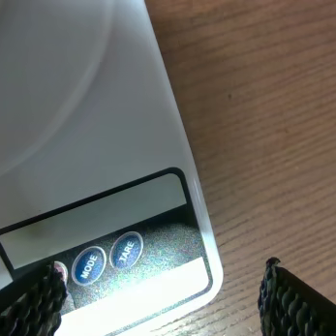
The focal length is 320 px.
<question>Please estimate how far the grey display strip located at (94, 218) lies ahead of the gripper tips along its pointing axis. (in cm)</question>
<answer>The grey display strip located at (94, 218): 2.1 cm.</answer>
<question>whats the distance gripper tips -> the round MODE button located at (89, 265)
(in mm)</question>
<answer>31 mm from the fingertips.</answer>
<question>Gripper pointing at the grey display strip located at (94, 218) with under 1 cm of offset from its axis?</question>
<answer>No.</answer>
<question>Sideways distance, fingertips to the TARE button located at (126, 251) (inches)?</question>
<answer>Estimate: 0.5 in left.</answer>
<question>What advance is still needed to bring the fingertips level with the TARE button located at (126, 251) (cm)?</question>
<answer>2.0 cm forward.</answer>
